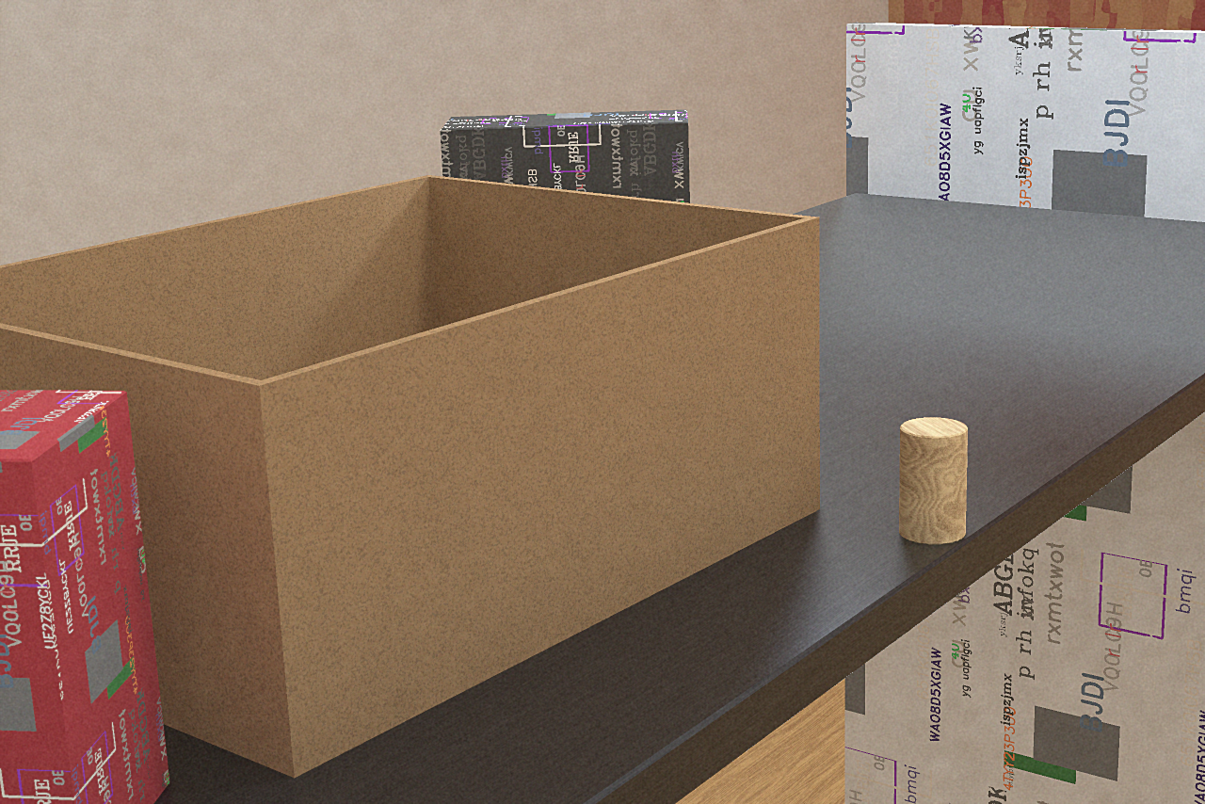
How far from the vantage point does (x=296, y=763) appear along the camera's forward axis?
77.8 centimetres

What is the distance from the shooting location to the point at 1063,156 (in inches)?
74.77

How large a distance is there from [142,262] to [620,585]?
331 mm

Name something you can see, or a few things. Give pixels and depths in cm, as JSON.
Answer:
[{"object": "cylinder", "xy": [933, 480], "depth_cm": 100.1}]

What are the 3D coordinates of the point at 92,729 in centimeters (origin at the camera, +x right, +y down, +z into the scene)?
(-19.1, 12.3, 69.9)

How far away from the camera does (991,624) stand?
208.4cm

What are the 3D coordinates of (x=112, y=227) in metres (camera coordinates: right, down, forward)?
(-1.137, -0.405, 4.333)

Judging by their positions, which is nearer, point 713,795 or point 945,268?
point 945,268

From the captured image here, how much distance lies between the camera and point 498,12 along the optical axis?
4.777 metres

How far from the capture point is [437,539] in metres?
0.824

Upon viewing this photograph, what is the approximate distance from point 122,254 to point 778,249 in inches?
14.14

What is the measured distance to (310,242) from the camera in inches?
44.58

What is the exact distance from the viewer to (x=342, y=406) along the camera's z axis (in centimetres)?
76.7

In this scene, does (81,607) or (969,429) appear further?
(969,429)

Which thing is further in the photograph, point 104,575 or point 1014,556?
point 1014,556

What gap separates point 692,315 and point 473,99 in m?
3.930

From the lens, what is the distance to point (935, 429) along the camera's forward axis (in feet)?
3.301

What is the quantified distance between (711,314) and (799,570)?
0.144 meters
